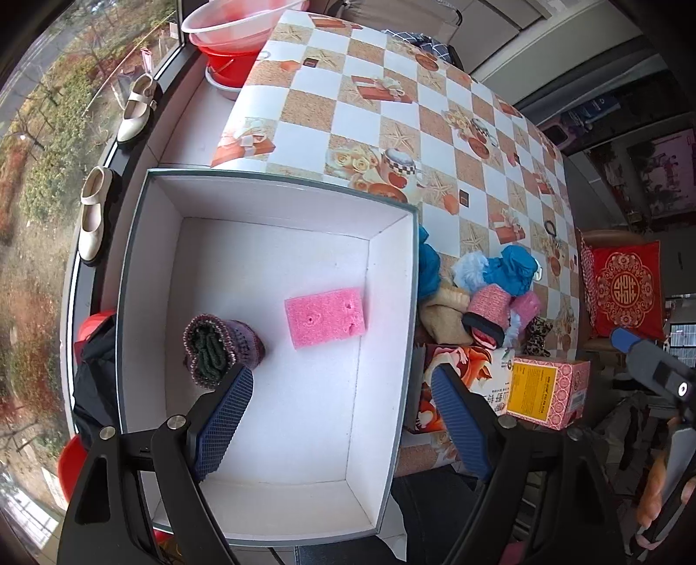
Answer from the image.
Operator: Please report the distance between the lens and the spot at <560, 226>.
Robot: 0.455 m
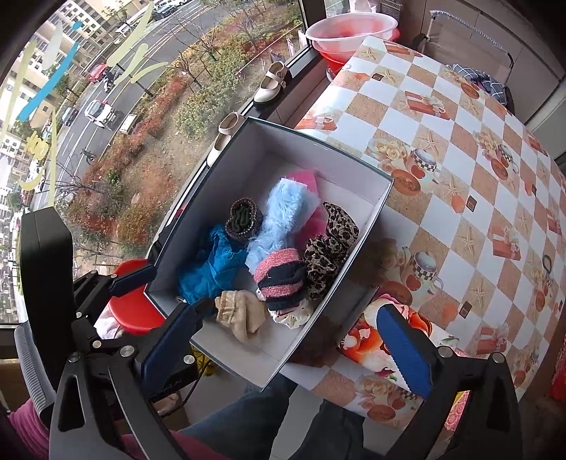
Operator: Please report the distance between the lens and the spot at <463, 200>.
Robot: 0.272 m
